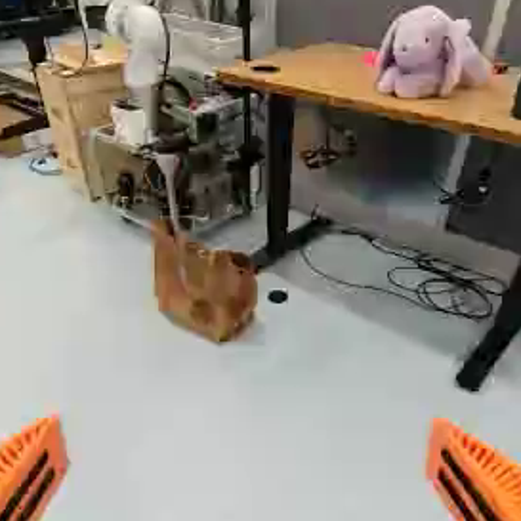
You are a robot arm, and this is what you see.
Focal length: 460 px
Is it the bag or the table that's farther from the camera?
bag
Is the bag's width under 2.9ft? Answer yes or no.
Yes.
